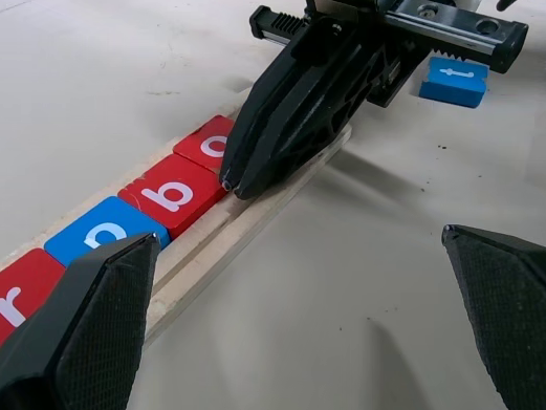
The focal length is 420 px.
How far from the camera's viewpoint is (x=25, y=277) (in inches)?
5.02

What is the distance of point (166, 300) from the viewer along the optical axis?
130 mm

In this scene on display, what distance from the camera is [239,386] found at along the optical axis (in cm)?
11.3

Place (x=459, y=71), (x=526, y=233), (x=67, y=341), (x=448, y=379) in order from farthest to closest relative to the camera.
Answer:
(x=459, y=71), (x=526, y=233), (x=448, y=379), (x=67, y=341)

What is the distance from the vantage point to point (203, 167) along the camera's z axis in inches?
6.48

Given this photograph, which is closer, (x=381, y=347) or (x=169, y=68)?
(x=381, y=347)

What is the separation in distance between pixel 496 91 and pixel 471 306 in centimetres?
17.4

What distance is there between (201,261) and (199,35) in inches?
7.16

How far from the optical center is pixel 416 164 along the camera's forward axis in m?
0.182

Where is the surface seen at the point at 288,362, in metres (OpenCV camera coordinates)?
(0.004, 0.045, 0.118)

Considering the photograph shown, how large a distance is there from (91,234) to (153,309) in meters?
0.036

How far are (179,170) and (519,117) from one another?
16.8 centimetres

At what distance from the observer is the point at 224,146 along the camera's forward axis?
0.172 metres

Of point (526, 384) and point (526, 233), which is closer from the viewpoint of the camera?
point (526, 384)

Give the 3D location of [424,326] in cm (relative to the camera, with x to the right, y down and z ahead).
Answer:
(4.6, 3.7, 12.6)

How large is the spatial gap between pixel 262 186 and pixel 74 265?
8.6 centimetres

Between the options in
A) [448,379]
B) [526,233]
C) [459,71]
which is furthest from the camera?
[459,71]

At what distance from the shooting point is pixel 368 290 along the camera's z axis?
0.136 meters

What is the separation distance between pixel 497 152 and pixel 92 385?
7.37 inches

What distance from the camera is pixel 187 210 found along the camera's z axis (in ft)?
0.489

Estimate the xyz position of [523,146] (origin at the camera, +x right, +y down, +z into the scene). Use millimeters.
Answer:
(115, -27, 192)

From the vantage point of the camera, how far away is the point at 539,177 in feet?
0.581

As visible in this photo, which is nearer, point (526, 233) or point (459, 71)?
point (526, 233)
